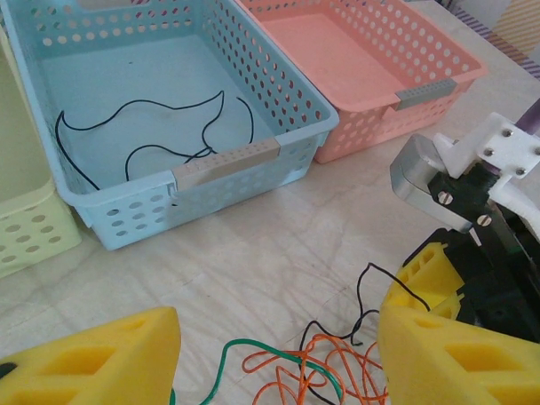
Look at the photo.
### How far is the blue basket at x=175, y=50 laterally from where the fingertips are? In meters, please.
0.126 m to the left

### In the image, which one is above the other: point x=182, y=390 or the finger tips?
the finger tips

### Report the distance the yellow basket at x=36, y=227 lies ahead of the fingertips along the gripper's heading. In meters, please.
0.127 m

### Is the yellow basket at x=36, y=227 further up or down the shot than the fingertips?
up

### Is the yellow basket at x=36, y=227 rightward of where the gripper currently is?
no

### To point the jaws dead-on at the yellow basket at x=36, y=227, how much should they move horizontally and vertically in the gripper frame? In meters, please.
0.158 m to the left, then 0.048 m down

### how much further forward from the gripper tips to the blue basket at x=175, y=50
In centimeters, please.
40.5 cm

